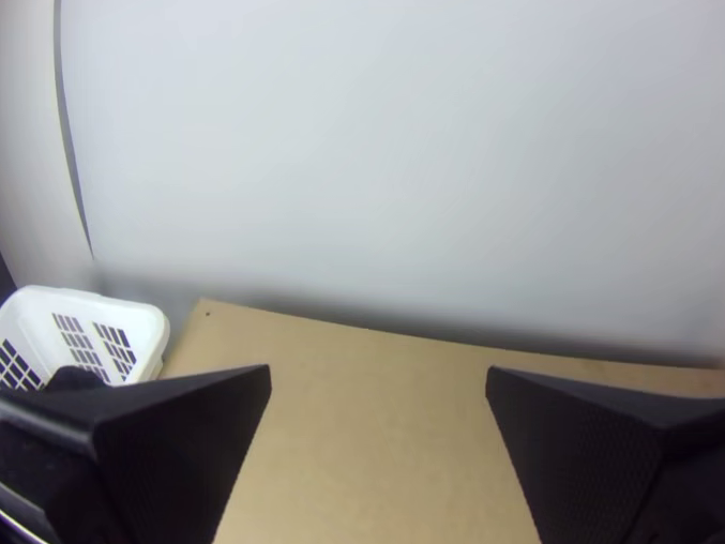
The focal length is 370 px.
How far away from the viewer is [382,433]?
373 mm

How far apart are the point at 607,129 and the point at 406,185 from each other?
29.4cm

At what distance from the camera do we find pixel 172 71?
0.42 meters

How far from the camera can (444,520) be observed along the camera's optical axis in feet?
0.97

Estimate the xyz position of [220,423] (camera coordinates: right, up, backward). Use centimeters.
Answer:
(-3.3, -3.5, -7.6)

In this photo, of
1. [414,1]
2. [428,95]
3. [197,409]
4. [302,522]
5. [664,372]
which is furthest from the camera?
[664,372]

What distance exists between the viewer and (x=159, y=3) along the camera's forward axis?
35.6 cm

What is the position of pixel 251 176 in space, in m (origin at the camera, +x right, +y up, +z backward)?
(-0.162, 0.140, -0.509)

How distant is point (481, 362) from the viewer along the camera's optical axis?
0.47m

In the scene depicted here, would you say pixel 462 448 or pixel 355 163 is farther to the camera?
pixel 355 163

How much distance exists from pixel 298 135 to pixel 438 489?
45.7 cm

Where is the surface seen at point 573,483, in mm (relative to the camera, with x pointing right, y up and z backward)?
(43, -44, -58)

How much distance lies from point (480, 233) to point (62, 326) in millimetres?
702

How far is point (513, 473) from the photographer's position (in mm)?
340

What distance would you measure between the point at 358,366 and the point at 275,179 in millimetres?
283

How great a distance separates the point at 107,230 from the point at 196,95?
0.37 meters

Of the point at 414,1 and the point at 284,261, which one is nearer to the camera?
the point at 414,1

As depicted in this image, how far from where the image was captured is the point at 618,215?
45.7cm

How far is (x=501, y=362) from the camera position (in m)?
0.47

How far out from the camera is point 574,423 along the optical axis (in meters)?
0.06

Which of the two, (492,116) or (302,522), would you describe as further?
(492,116)

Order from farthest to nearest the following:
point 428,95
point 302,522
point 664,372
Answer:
1. point 664,372
2. point 428,95
3. point 302,522

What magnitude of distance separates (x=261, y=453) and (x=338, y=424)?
90 mm
